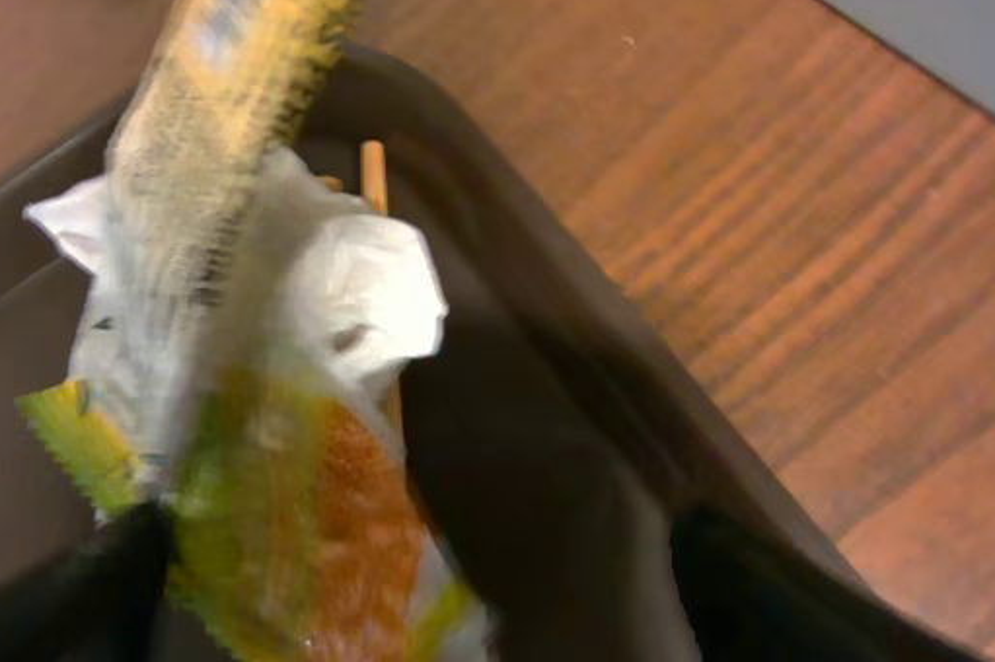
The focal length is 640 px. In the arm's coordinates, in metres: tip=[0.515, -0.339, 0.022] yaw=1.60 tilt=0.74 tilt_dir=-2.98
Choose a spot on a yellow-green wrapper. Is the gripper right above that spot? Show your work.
Yellow-green wrapper: pixel (263, 456)
Where the gripper would land: (417, 536)
Error right in the picture ≈ -0.019 m
Error up in the picture ≈ 0.011 m
Picture right, in the arm's axes = (cos(yaw), sin(yaw)) = (cos(1.60), sin(1.60)) = (-0.029, 1.000)
Picture up, in the arm's axes = (-sin(yaw), cos(yaw)) = (-1.000, -0.029)
Move = error right * picture right + error up * picture up = -0.019 * (-0.029, 1.000) + 0.011 * (-1.000, -0.029) = (-0.010, -0.019) m
New position = tip + move = (0.515, -0.339) + (-0.010, -0.019) = (0.505, -0.358) m
Distance to move = sqrt((-0.010)^2 + (-0.019)^2) = 0.021 m
Lined up (within 0.02 m)? 0.021 >= 0.02, so no
